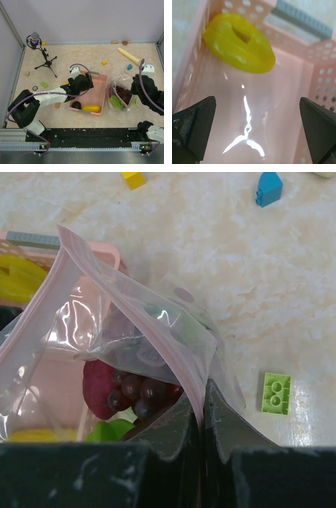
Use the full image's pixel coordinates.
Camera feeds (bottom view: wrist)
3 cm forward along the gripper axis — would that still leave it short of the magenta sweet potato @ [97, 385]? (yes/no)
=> Yes
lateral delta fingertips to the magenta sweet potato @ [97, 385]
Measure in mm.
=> 97 left
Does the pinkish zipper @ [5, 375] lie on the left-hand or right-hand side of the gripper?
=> left
